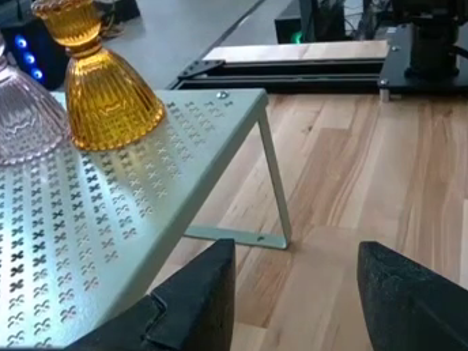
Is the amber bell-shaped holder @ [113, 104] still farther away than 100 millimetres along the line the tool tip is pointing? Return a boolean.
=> True
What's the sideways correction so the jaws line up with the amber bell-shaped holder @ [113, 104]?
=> Roughly 10.5 centimetres to the left.
